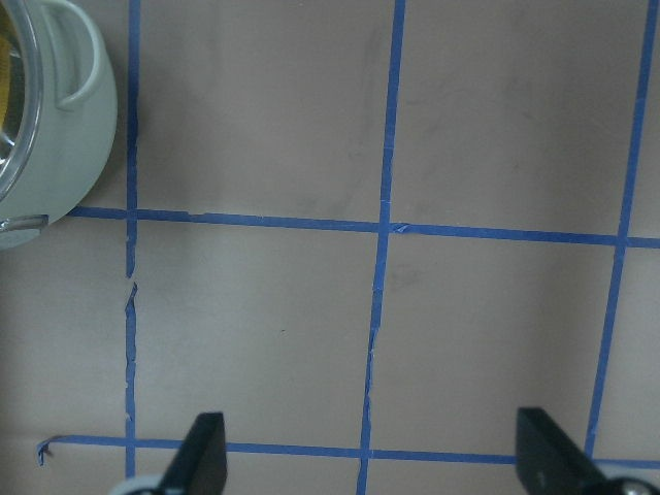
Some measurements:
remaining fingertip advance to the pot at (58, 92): 17.9cm.
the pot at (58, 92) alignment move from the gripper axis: 20.0cm left / 14.7cm up.
